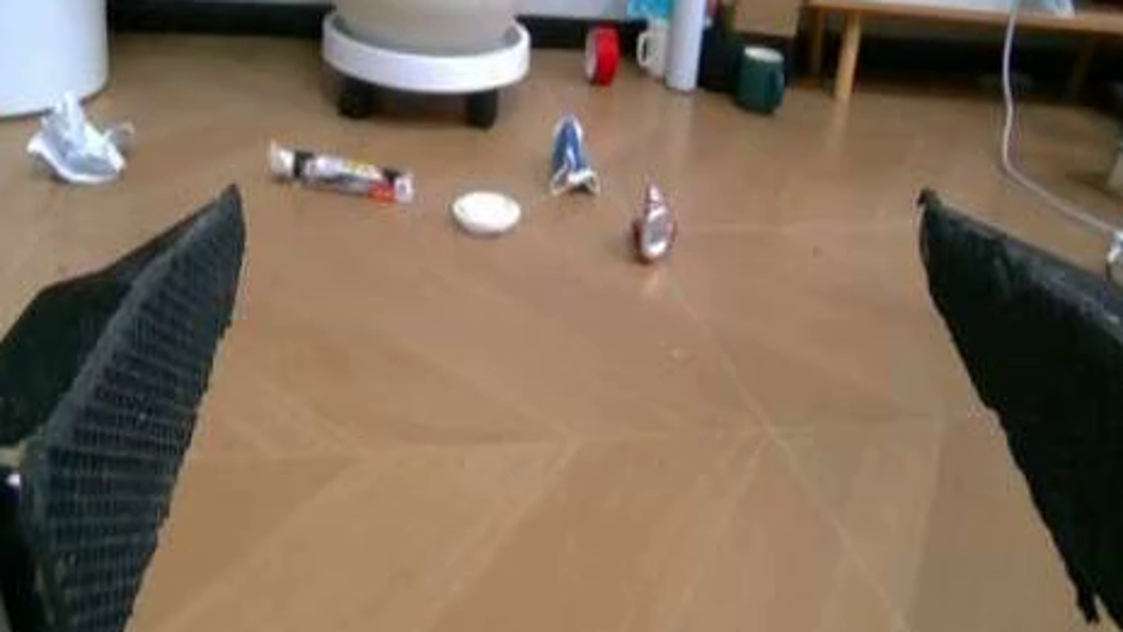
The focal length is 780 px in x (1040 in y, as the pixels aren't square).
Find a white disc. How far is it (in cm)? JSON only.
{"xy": [485, 214], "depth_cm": 104.8}
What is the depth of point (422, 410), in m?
0.742
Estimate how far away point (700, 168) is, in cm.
131.1
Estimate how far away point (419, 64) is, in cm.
129.2
